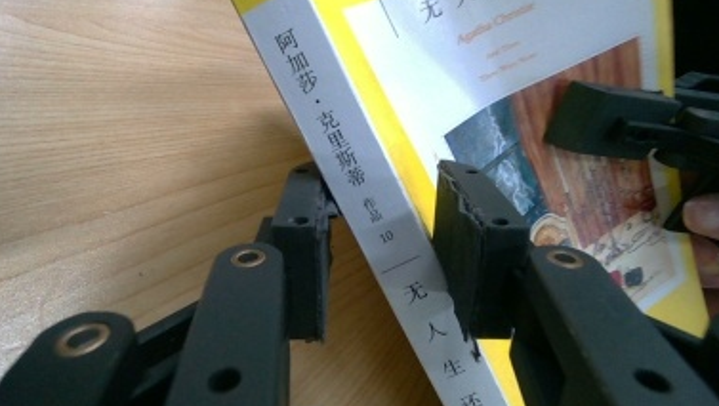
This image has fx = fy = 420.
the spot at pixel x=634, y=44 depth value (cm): 15
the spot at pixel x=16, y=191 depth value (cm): 13
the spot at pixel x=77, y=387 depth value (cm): 5
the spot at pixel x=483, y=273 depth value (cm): 8
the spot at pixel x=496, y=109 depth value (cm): 15
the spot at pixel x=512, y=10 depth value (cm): 14
